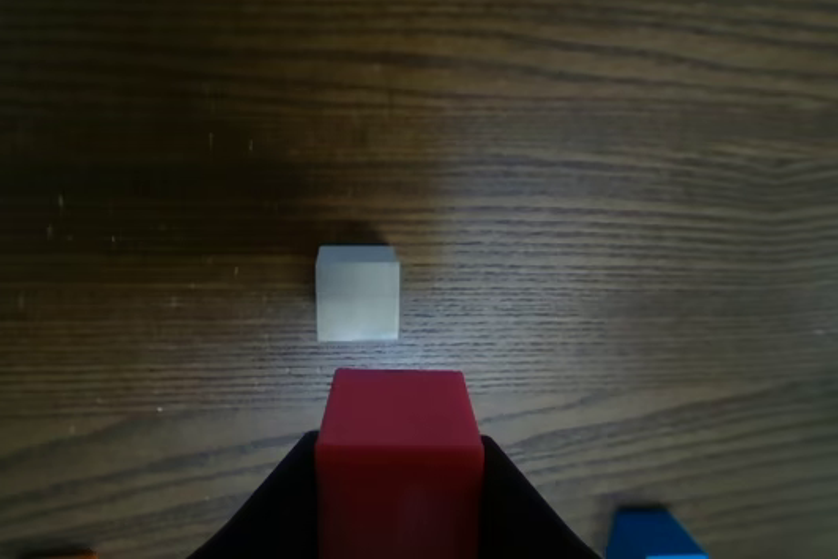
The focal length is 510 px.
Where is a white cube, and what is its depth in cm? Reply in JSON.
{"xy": [355, 267], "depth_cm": 15.9}
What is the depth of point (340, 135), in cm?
17.2
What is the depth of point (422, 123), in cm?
17.4
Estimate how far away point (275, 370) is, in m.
0.19
